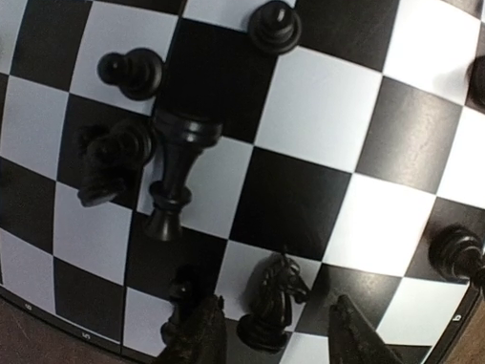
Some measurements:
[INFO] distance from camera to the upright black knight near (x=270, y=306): 9.3 cm.
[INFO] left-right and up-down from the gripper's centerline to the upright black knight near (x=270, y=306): Left: 0.2 cm, up: 0.2 cm.
